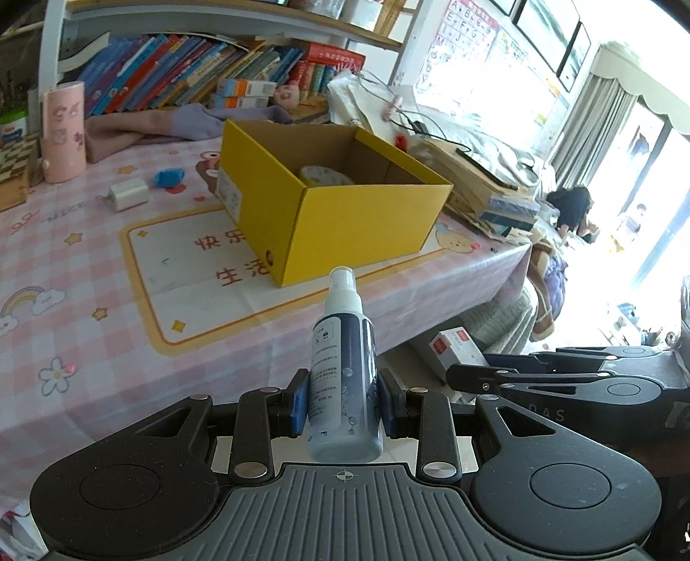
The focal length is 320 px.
estimated 3D distance, the pink checked cloth at 86,268 to the white charger at 127,195 (cm): 12.4
the white charger at 127,195 observed depth (cm): 33.3
the pink checked cloth at 86,268 vs the dark blue spray bottle at 345,367 nearer: dark blue spray bottle
the surface at 199,208 depth (from camera) (cm): 39.1
est. distance the dark blue spray bottle at 345,367 to the surface at 199,208 (cm): 36.2
which nearer the surface at 282,89 vs the surface at 597,253: surface at 282,89
